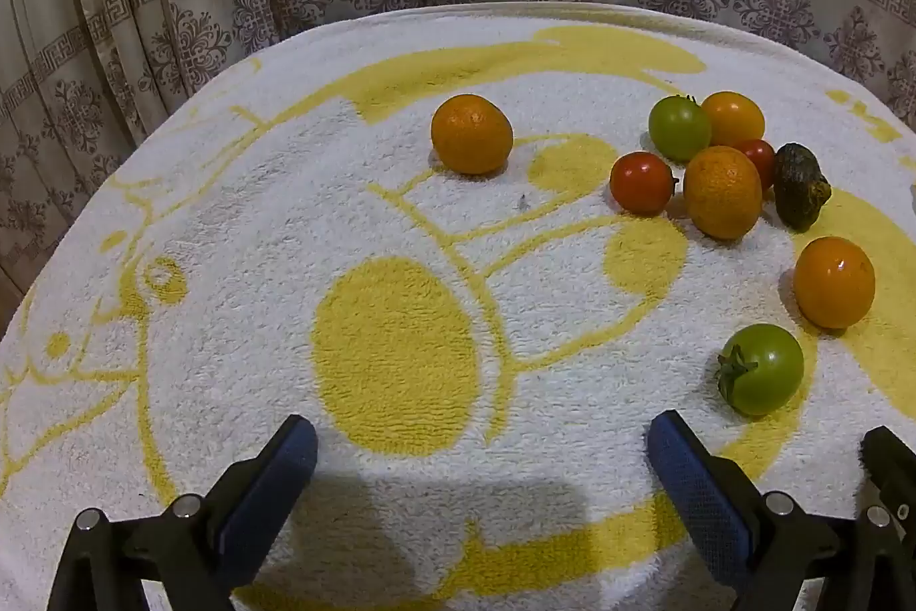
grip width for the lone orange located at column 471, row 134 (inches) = 1.4
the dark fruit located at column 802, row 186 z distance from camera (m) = 0.139
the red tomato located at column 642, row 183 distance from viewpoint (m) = 0.152
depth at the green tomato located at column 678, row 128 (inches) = 6.8
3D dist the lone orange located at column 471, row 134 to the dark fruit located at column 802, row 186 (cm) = 15.3
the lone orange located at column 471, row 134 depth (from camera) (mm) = 164
